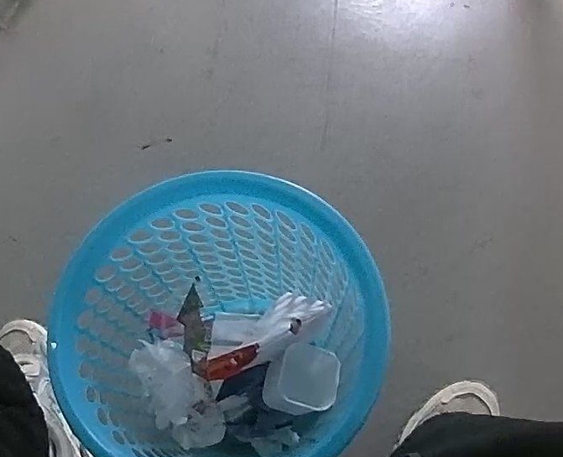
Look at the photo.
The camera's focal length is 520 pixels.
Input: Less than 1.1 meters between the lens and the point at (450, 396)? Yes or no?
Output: Yes.
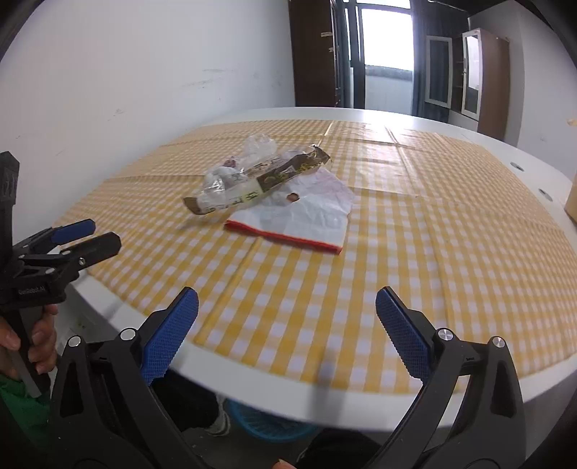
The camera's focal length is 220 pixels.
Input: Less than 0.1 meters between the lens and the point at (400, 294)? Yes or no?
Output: No.
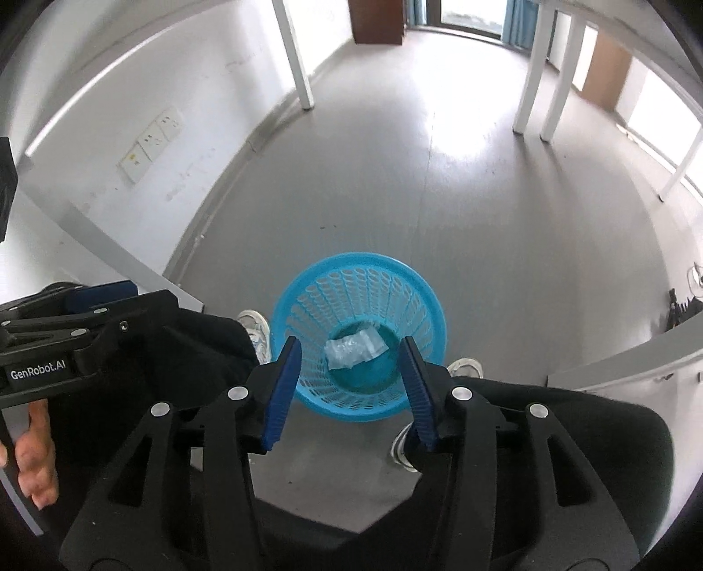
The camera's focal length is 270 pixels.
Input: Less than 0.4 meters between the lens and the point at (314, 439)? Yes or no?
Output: No.
